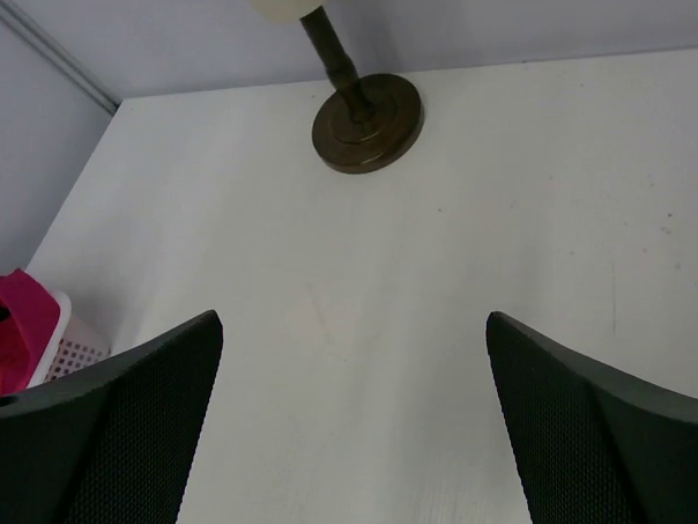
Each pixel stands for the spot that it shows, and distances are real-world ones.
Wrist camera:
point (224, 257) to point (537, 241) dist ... 0.393m
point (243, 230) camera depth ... 0.620m
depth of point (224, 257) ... 0.613m
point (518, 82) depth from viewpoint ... 0.550m
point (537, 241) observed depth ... 0.454m
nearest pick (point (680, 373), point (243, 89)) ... point (680, 373)
